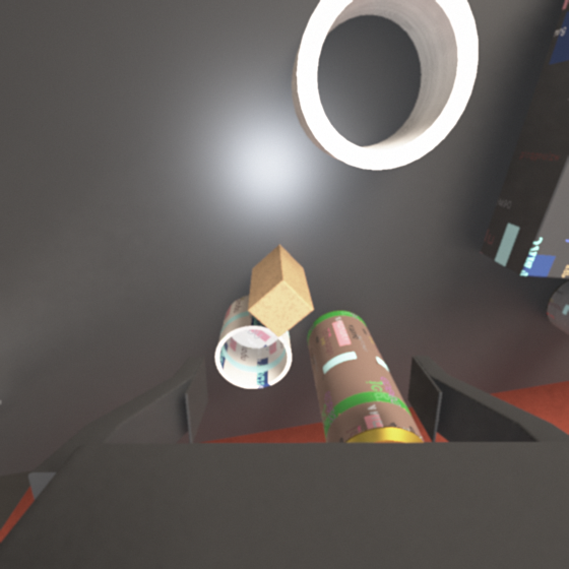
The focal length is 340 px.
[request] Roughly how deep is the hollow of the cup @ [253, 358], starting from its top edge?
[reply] about 4.8 cm
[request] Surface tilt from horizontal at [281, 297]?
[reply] about 0 degrees
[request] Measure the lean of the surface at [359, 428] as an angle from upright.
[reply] about 2 degrees
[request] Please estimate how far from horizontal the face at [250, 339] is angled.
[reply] about 0 degrees
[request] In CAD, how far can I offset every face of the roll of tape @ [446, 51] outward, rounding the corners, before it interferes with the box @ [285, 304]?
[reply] about 7.4 cm
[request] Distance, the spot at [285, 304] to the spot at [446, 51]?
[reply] about 16.9 cm
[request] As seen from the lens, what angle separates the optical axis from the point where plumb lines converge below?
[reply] about 24 degrees
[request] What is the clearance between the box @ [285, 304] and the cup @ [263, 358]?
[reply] about 0.7 cm
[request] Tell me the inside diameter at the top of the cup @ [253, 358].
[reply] about 5.0 cm
